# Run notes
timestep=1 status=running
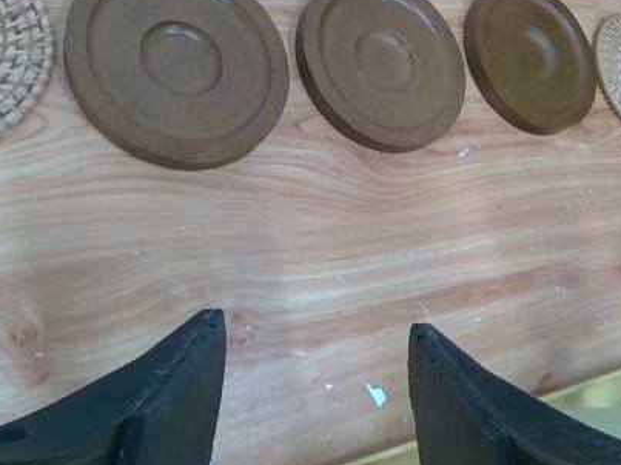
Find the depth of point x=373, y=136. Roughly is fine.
I'd say 0.33 m.
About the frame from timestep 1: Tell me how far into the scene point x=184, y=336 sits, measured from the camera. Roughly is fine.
It's roughly 0.13 m from the lens.
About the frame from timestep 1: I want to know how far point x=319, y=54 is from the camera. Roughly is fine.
It's 0.33 m away.
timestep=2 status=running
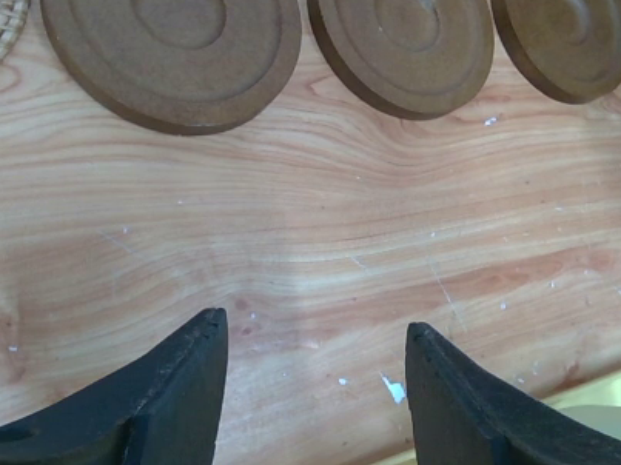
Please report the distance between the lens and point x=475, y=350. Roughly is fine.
Maybe 0.30 m.
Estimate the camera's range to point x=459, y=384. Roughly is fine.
Approximately 0.10 m.
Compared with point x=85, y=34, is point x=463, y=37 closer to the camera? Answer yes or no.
No
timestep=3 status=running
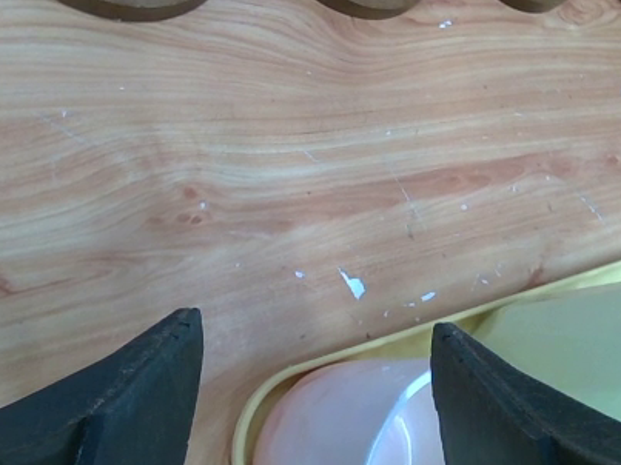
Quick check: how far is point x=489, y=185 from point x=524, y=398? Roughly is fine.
Estimated: 0.25 m.
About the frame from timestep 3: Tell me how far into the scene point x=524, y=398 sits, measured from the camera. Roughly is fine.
Approximately 0.09 m.
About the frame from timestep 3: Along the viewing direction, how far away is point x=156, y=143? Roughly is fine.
I'd say 0.25 m.
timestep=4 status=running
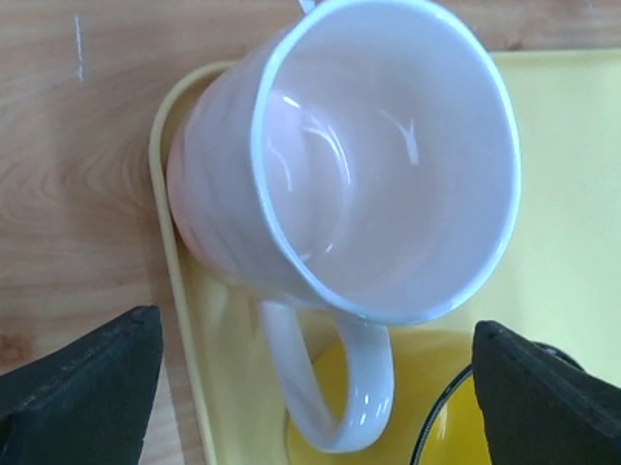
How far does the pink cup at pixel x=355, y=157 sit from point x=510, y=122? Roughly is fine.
I get 0.07 m.
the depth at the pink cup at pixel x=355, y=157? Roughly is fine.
Maybe 0.24 m.
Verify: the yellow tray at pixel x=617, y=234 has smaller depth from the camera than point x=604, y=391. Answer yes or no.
No
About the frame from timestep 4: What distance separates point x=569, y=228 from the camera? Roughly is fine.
Approximately 0.32 m.
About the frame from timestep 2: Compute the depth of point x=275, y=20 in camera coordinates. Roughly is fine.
The camera is 0.27 m from point x=275, y=20.
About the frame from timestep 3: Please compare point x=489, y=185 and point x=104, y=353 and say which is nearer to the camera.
Closer: point x=104, y=353
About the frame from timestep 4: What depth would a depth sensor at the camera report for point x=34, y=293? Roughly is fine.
Maybe 0.20 m.
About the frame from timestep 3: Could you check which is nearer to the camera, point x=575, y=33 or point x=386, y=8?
Point x=386, y=8 is closer to the camera.
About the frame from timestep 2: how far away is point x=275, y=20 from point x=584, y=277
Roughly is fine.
I'd say 0.23 m.
